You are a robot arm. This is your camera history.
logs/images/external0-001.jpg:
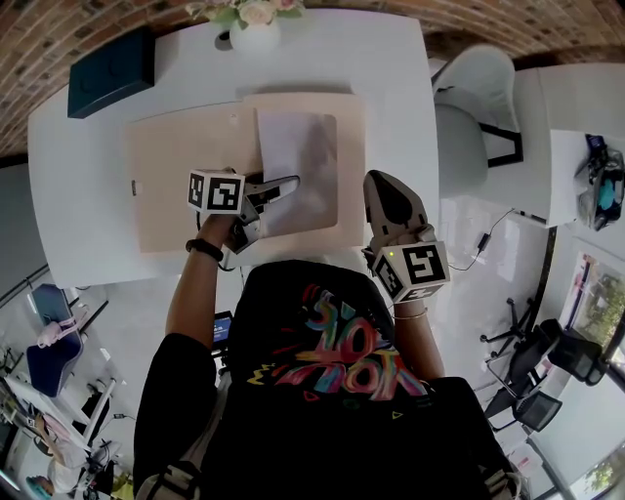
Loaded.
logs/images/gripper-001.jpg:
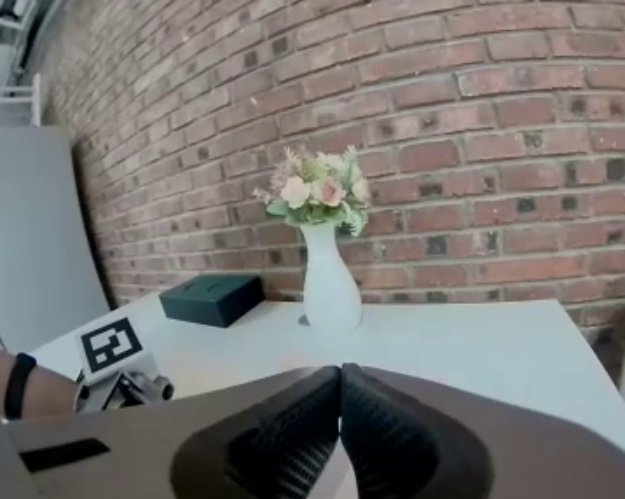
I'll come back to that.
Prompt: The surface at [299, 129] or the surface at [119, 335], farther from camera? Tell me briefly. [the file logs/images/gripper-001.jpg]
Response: That's the surface at [299, 129].

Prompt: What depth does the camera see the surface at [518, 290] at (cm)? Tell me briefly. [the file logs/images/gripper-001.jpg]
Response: 44.4 centimeters.

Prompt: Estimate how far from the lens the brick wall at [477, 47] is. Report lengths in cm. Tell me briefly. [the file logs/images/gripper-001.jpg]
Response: Around 35.0 centimeters.

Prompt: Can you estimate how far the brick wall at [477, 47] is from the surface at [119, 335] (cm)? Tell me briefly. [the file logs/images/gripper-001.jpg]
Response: My estimate is 67.1 centimeters.

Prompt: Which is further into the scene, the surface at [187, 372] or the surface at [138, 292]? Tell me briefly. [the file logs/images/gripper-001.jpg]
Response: My answer is the surface at [138, 292].

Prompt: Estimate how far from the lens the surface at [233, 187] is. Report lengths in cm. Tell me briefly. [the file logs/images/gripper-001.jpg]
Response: About 66.6 centimeters from the camera.

